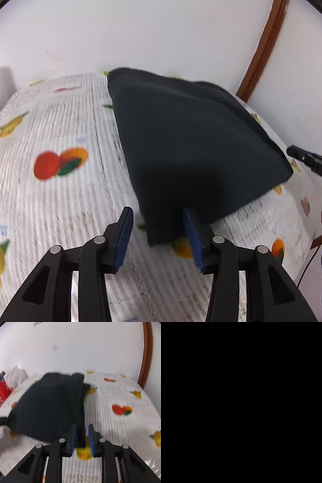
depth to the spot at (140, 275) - 11 cm.
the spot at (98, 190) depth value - 15 cm.
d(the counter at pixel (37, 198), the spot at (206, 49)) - 62 cm.
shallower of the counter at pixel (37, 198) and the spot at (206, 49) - The counter at pixel (37, 198).
